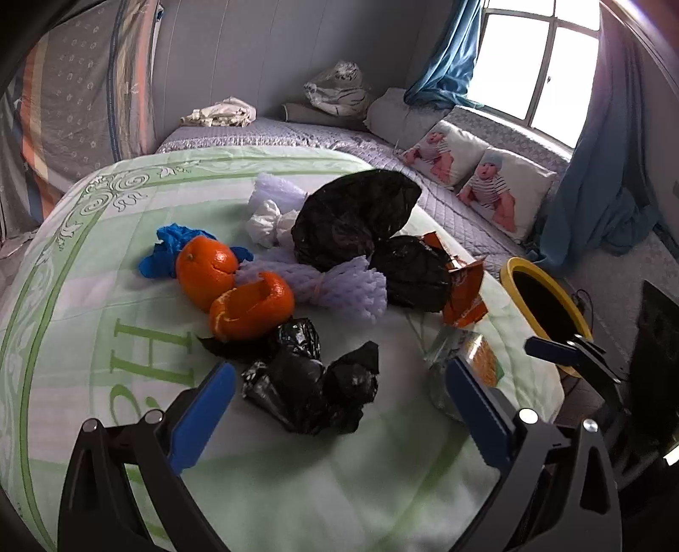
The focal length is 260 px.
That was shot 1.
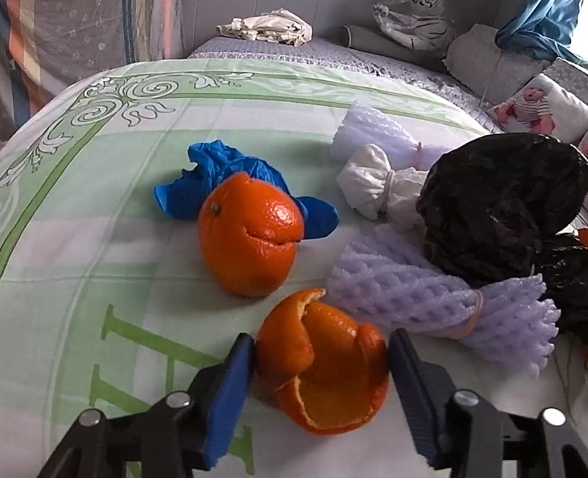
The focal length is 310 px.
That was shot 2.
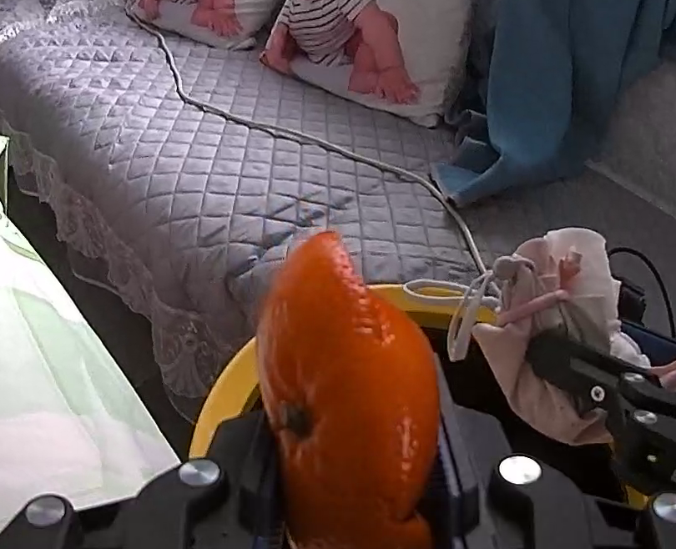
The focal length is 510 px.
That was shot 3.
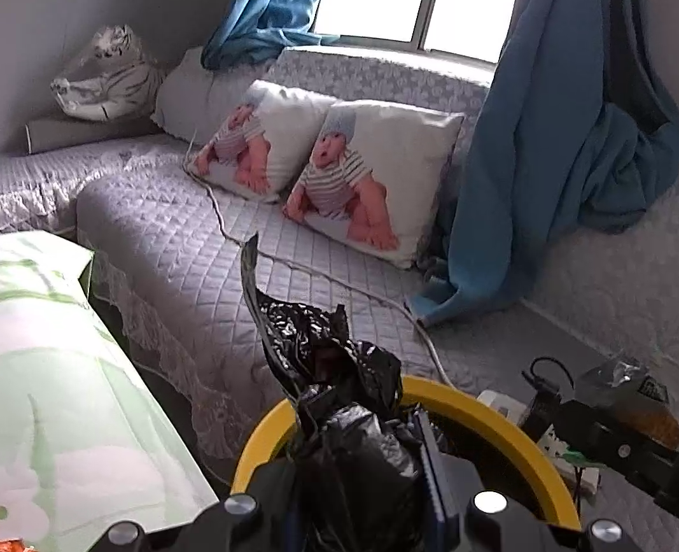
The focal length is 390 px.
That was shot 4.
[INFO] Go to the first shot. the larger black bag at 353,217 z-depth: 0.231m
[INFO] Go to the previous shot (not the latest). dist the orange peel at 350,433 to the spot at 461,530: 0.024m
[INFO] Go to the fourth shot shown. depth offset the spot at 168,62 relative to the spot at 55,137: 0.365m
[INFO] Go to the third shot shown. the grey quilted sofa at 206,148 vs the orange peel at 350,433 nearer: the orange peel
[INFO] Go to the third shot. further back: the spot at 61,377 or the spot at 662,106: the spot at 662,106
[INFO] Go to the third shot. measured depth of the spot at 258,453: 0.088m
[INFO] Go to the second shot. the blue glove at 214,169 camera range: 0.190m
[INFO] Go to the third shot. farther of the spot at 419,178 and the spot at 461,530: the spot at 419,178
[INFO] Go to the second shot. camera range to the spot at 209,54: 1.093m
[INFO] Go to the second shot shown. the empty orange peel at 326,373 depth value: 0.108m
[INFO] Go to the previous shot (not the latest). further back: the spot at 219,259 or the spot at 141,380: the spot at 141,380
